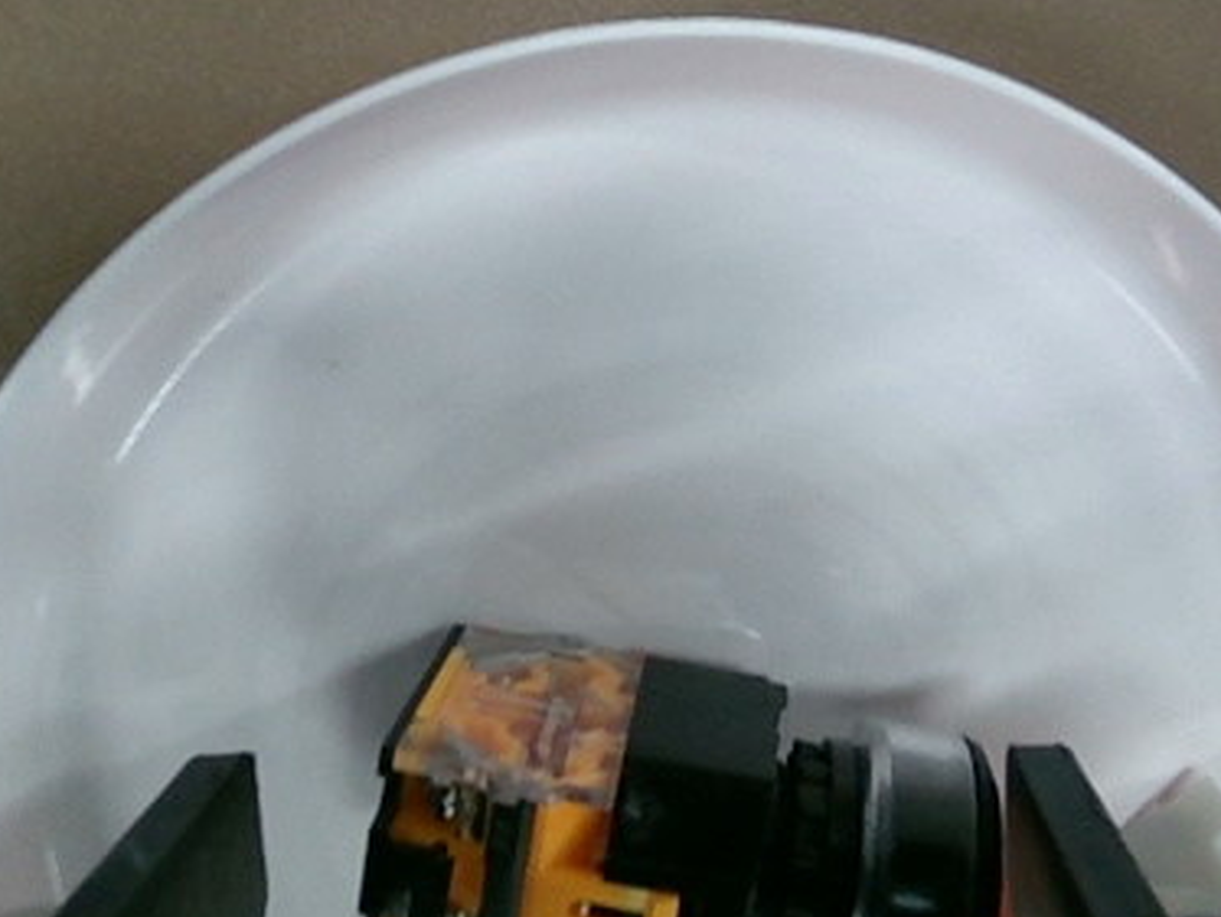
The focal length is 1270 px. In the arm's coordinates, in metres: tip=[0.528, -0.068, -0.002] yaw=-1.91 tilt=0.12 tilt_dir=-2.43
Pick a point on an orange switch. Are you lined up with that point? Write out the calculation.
Orange switch: pixel (644, 846)
Spot straight below the gripper: (632, 771)
Offset right in the image ≈ 0.000 m
Offset up in the image ≈ 0.009 m, after correcting for the viewing angle (in raw pixels, the point is below the landing spot)
Image right, in the arm's axes = (cos(yaw), sin(yaw)) = (cos(-1.91), sin(-1.91)) = (-0.333, -0.943)
Image up, in the arm's axes = (-sin(yaw), cos(yaw)) = (0.943, -0.333)
Move = offset right × image right + offset up × image up = 0.000 × (-0.333, -0.943) + 0.009 × (0.943, -0.333) = (0.008, -0.003) m
Goal = tip + move = (0.528, -0.068) + (0.008, -0.003) = (0.536, -0.071) m
Length of the move = √(0.008² + (-0.003)²) = 0.009 m
Lined up (within 0.02 m)? 0.009 < 0.02, so yes
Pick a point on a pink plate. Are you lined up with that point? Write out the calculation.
Pink plate: pixel (644, 344)
Spot straight below the gripper: (632, 771)
Offset right in the image ≈ 0.003 m
Offset up in the image ≈ 0.056 m
Image right, in the arm's axes = (cos(yaw), sin(yaw)) = (cos(-1.91), sin(-1.91)) = (-0.333, -0.943)
Image up, in the arm's axes = (-sin(yaw), cos(yaw)) = (0.943, -0.333)
Move = offset right × image right + offset up × image up = 0.003 × (-0.333, -0.943) + 0.056 × (0.943, -0.333) = (0.052, -0.021) m
Goal = tip + move = (0.528, -0.068) + (0.052, -0.021) = (0.580, -0.089) m
Length of the move = √(0.052² + (-0.021)²) = 0.056 m
Lined up (within 0.02 m)? 0.056 ≥ 0.02, so no
